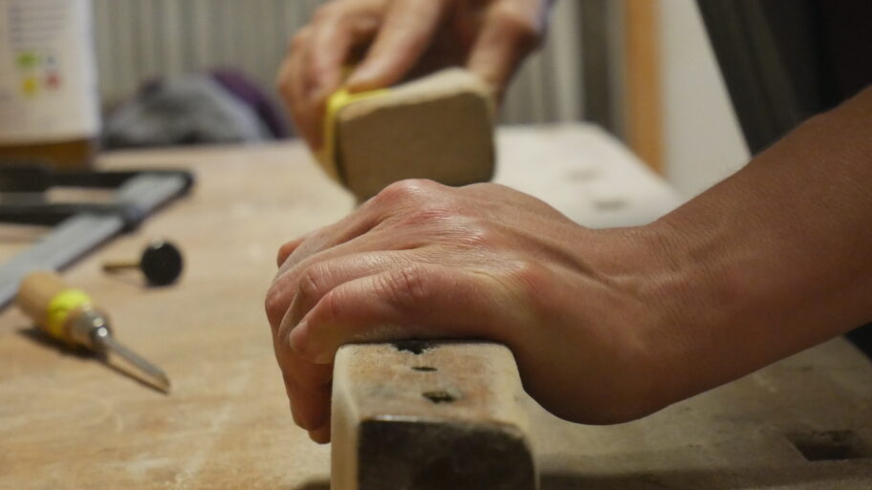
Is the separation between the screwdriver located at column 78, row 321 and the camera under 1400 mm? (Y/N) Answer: Y
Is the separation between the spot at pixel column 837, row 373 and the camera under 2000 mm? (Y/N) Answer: Y
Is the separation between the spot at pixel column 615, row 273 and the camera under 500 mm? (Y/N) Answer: N
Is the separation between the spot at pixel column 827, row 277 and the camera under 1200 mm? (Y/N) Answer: Y
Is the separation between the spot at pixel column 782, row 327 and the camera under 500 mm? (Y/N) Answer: N
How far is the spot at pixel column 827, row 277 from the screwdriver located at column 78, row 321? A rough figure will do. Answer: about 42 cm
